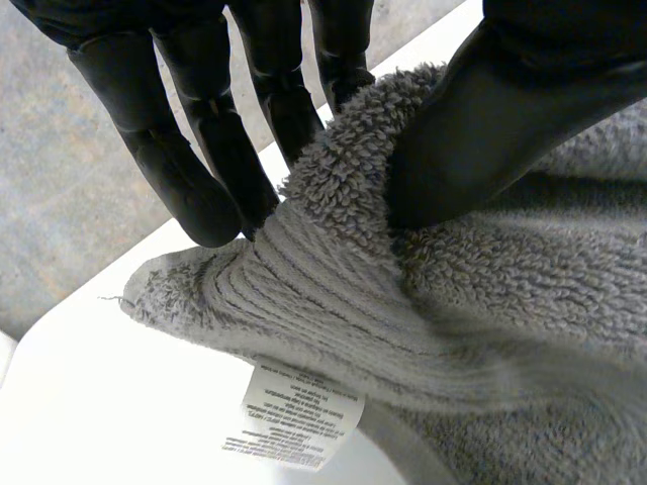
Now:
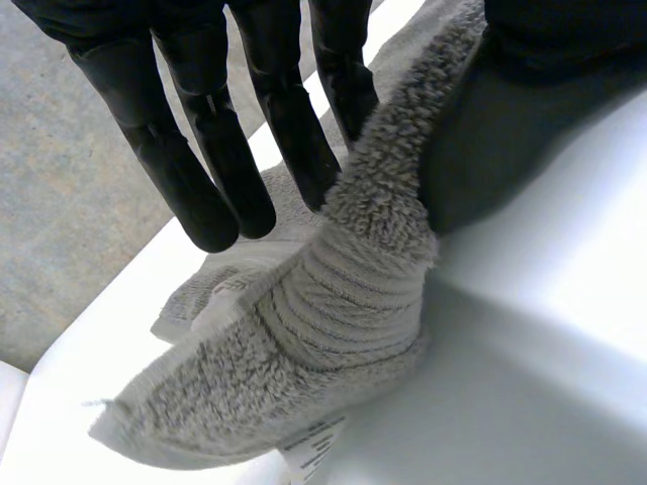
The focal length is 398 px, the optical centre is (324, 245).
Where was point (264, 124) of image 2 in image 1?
hidden
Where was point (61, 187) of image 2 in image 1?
[83, 153]
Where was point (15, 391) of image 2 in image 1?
[2, 360]
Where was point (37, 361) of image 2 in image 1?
[28, 329]
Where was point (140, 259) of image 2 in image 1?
[152, 241]
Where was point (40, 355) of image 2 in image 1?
[32, 323]
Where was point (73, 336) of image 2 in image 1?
[71, 312]
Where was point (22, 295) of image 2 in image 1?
[23, 259]
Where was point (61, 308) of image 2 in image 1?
[61, 278]
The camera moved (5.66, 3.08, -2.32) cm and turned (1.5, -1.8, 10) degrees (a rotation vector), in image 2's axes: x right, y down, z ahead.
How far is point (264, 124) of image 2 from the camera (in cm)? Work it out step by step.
Same point in image 1: hidden, so can't triangulate
Depth: about 68.9 cm
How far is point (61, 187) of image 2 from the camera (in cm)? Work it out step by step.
Same point in image 1: (83, 153)
Lens distortion: small
With the camera's turn undone = (83, 153) rotated by (-1.5, 1.8, -10) degrees = (90, 207)
Disparity in x = 90 - 61 = 29 px
Pixels from centre = 90 - 324 = -234 px
Depth = (focal length * move right - pixels from centre * move ahead) / disparity = (398 * 5.66 - (-234) * (-2.32)) / 29 = (2252.68 - 542.88) / 29 = 1709.8 / 29 = 59.0 cm
